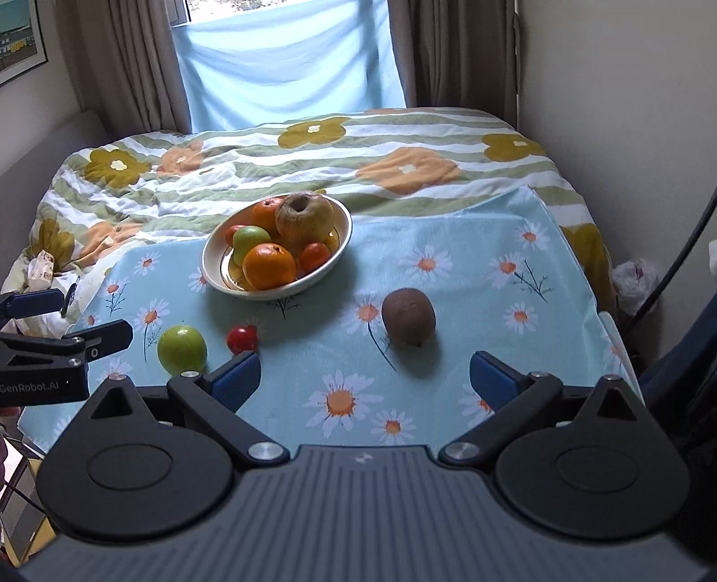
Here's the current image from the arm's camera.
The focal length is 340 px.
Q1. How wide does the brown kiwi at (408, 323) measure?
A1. Roughly 4.8 cm.

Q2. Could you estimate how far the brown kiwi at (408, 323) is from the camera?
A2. Roughly 29.5 cm.

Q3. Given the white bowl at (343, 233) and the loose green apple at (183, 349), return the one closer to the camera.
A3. The loose green apple.

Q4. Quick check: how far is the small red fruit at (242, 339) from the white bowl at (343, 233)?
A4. Roughly 18.2 cm.

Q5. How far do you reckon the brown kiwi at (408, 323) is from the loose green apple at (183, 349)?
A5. Roughly 21.7 cm.

